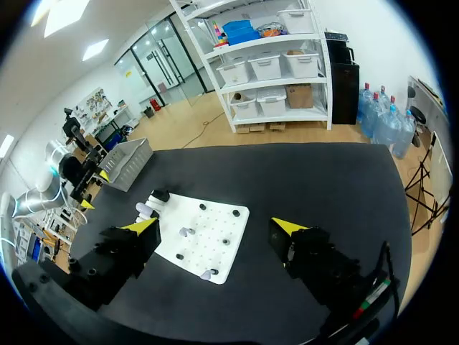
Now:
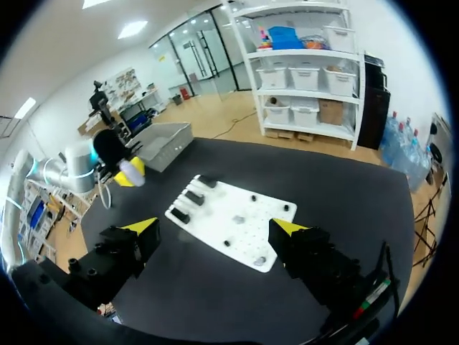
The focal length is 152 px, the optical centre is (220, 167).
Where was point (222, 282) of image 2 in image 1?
[182, 294]
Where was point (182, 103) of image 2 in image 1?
[154, 115]
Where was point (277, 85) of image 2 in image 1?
[239, 80]
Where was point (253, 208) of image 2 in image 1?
[203, 217]
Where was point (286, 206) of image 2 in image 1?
[236, 211]
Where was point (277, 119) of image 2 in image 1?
[246, 114]
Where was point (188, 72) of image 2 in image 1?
[156, 82]
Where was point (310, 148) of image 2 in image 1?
[282, 137]
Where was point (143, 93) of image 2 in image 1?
[115, 112]
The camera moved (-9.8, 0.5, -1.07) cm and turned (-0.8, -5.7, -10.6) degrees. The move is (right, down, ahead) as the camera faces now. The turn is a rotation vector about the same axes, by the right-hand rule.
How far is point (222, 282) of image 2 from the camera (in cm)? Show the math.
Match in image 1: (182, 294)
Lens distortion: too large to triangulate
Estimated depth ≈ 22.9 cm
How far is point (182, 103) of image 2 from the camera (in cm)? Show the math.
Match in image 1: (154, 115)
Lens distortion: too large to triangulate
Estimated depth ≈ 407.5 cm
